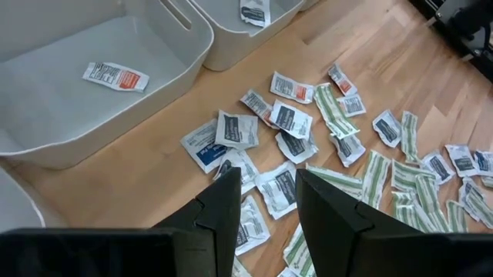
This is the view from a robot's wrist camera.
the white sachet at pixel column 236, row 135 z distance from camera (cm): 29
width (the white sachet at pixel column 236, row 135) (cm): 5
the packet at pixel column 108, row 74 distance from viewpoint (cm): 27
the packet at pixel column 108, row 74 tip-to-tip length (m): 0.06
